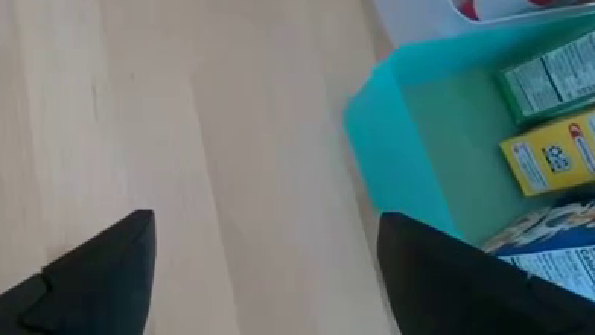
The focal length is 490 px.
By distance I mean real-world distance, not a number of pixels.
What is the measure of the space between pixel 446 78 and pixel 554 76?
0.223 feet

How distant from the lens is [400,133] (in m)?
0.281

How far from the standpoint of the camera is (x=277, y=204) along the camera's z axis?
30.0 cm

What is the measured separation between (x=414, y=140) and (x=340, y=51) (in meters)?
0.107

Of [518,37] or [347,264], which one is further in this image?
[518,37]

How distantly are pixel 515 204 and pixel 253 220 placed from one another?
0.654 feet

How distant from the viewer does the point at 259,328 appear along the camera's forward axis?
27.6 centimetres

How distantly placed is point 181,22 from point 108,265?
25.5cm

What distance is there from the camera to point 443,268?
0.085m

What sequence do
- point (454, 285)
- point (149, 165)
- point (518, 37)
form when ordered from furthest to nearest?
point (518, 37) > point (149, 165) > point (454, 285)

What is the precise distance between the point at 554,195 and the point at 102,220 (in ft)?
1.002

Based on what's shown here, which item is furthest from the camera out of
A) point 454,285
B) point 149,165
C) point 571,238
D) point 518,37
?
point 518,37

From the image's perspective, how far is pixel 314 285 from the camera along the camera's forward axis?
0.974 feet

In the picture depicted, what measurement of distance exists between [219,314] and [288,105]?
0.443 ft

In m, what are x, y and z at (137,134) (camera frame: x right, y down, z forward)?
(-0.091, -0.019, 0.272)

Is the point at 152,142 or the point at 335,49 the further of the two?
the point at 335,49

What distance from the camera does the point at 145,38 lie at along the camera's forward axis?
11.38 inches

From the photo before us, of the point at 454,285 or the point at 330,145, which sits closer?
the point at 454,285

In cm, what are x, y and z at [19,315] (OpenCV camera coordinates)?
(-3.5, 1.9, 5.8)

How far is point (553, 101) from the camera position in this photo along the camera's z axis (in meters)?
0.367

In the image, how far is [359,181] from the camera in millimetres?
329

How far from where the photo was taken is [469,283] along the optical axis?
7.9 centimetres

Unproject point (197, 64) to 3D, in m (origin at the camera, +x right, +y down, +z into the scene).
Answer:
(-0.062, -0.064, 0.299)
